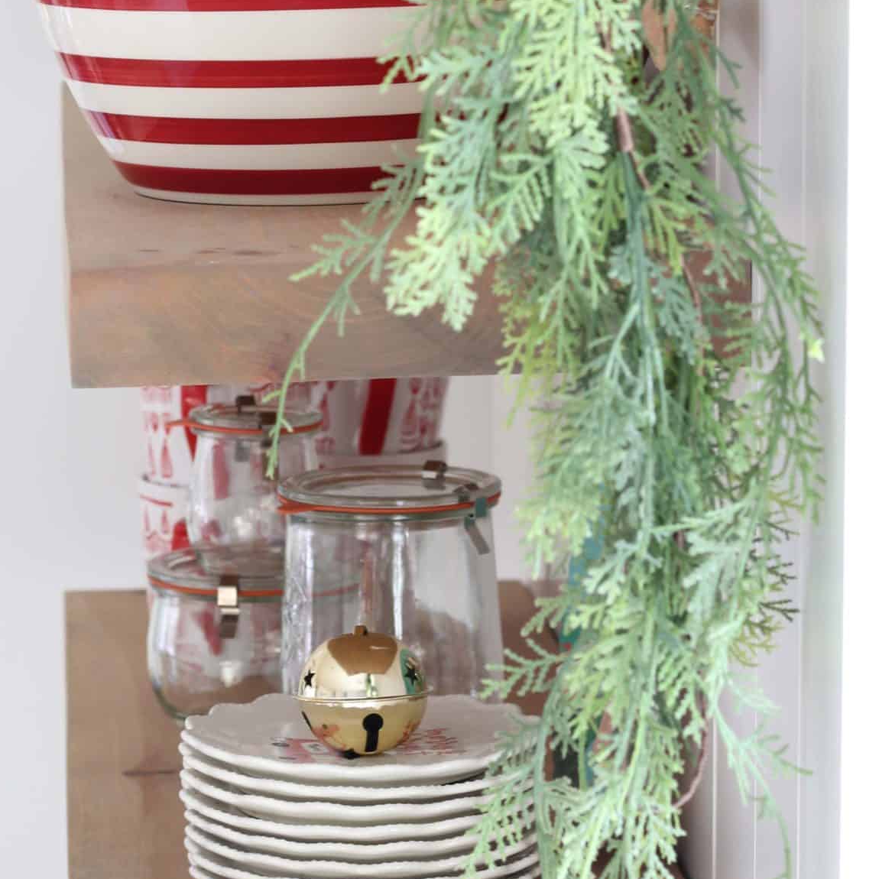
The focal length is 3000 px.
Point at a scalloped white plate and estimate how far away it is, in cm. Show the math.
Location: (328, 829)
Edge pixels: (179, 798), (465, 838)
Size in the image = sqrt((465 - 179)^2 + (838 - 798)^2) = 289 px
True size ≈ 12.6 cm
Distance from the camera = focal length * true size / size in the image = 3000 * 12.6 / 289 = 130.8 cm
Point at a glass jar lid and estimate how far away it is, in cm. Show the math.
Location: (392, 491)
Edge pixels: (279, 493), (500, 489)
Size in the image = sqrt((500 - 279)^2 + (493 - 489)^2) = 221 px
True size ≈ 10.6 cm
Distance from the camera = focal length * true size / size in the image = 3000 * 10.6 / 221 = 143.9 cm
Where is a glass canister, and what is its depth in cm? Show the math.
Location: (394, 567)
Edge pixels: (284, 520), (497, 611)
Size in the image = sqrt((497 - 284)^2 + (611 - 520)^2) = 232 px
True size ≈ 11.0 cm
Distance from the camera = focal length * true size / size in the image = 3000 * 11.0 / 232 = 142.2 cm
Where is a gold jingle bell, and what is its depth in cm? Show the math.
Location: (363, 692)
Edge pixels: (355, 628), (372, 754)
Size in the image = sqrt((372 - 355)^2 + (754 - 628)^2) = 127 px
True size ≈ 5.6 cm
Distance from the camera = focal length * true size / size in the image = 3000 * 5.6 / 127 = 132.3 cm
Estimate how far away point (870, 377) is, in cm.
110.4
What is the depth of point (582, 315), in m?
1.05
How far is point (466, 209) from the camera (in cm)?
100.9
